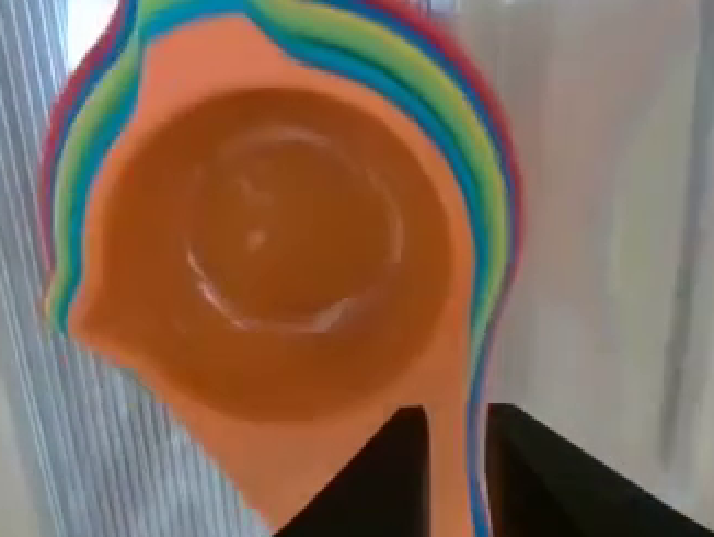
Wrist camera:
Compared with the jaws, is the orange measuring cup on the left or the right? From what I can see, left.
Is the gripper going to be short of the orange measuring cup even after moving 50 millimetres in the direction it points? no
